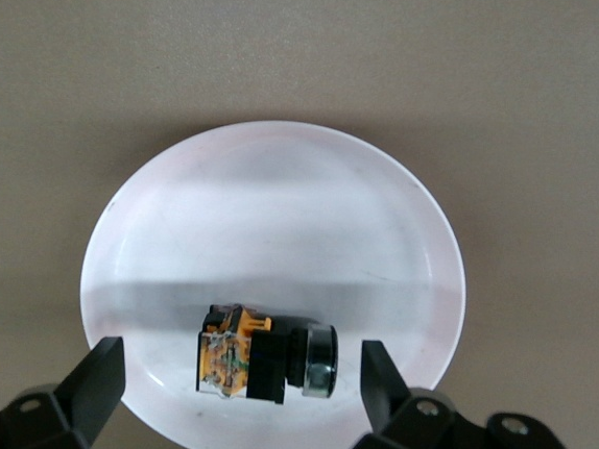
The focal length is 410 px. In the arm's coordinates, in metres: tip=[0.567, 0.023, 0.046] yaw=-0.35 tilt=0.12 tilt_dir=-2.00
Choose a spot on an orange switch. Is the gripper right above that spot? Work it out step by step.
Orange switch: pixel (260, 353)
Where the gripper would land: (252, 294)
Error right in the picture ≈ 0.005 m
Error up in the picture ≈ -0.016 m
Picture right, in the arm's axes = (cos(yaw), sin(yaw)) = (cos(-0.35), sin(-0.35)) = (0.939, -0.343)
Picture up, in the arm's axes = (-sin(yaw), cos(yaw)) = (0.343, 0.939)
Move = error right × picture right + error up × picture up = 0.005 × (0.939, -0.343) + (-0.016) × (0.343, 0.939) = (-0.001, -0.017) m
Goal = tip + move = (0.567, 0.023) + (-0.001, -0.017) = (0.566, 0.006) m
Distance to move = √((-0.001)² + (-0.017)²) = 0.017 m
Lined up (within 0.02 m)? 0.017 < 0.02, so yes
